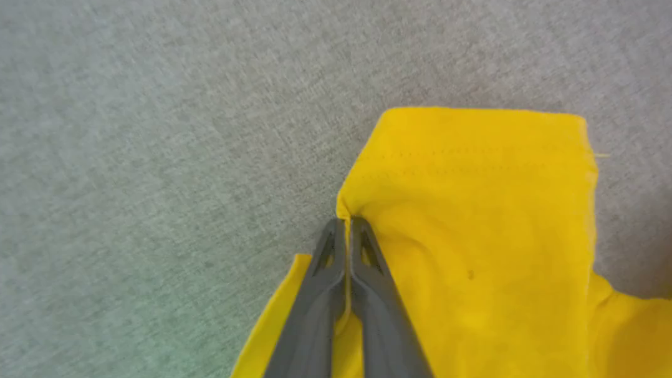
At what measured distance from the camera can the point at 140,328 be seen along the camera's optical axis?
0.264 feet

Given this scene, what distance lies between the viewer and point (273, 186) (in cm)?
8.4

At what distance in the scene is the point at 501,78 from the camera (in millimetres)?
91

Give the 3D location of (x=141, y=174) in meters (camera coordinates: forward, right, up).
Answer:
(0.080, -0.049, 0.003)

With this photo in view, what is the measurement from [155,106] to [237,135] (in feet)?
0.068

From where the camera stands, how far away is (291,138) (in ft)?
0.276

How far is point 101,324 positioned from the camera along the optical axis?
80mm

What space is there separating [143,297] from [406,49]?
0.098 metres

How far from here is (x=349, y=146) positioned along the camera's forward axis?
0.087 metres

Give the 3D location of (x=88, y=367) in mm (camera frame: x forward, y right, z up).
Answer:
(78, -64, -46)

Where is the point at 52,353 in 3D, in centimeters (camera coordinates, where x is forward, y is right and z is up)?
(7.7, -7.2, -4.2)

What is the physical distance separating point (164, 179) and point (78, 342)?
0.156ft

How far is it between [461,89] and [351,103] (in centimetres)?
3.4

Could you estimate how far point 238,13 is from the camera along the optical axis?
0.273ft

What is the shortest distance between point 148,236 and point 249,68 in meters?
0.050

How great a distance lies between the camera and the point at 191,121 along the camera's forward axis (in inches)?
3.20

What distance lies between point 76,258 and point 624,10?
18.5 centimetres

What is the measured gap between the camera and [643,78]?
9.8 centimetres
